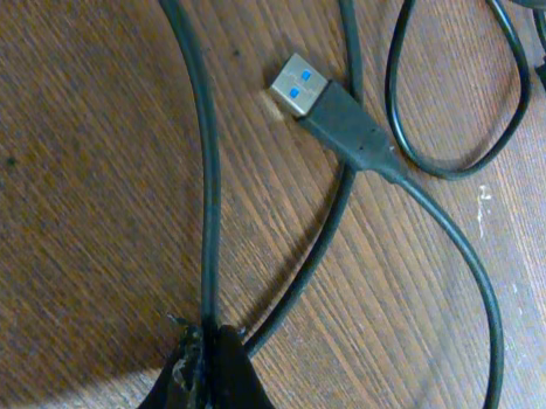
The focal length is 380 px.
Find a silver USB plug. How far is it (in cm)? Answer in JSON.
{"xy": [298, 85], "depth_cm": 10.4}
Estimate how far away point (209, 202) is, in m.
0.097
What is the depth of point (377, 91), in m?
0.124
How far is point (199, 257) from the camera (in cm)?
9.7
